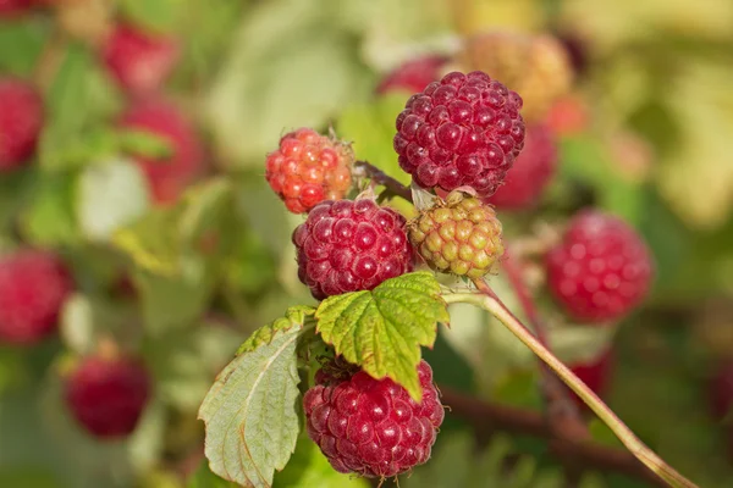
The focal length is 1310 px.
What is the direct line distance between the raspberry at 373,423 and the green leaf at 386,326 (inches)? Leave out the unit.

0.6

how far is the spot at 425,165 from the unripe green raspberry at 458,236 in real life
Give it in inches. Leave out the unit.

0.6

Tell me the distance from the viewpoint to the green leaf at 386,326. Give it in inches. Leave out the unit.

7.2

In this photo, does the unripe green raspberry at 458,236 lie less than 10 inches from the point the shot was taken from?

yes

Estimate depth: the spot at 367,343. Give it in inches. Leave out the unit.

7.2

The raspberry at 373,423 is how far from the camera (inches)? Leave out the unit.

7.4

